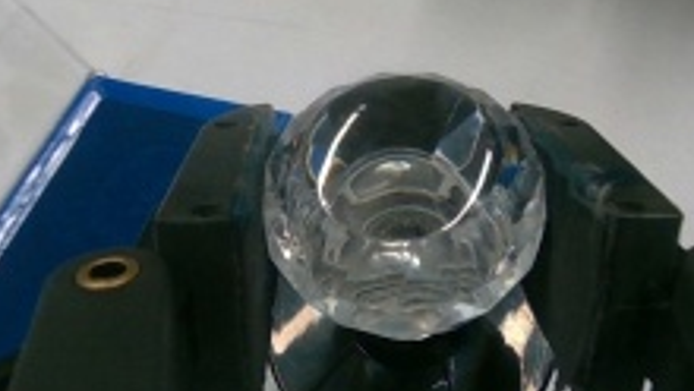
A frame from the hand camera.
the spot at pixel column 216, row 67 distance to camera: 27.5cm
estimated depth of the spot at pixel column 613, row 386: 8.3cm
more distant of the spot at pixel column 613, row 80 / the spot at pixel column 591, row 345: the spot at pixel column 613, row 80
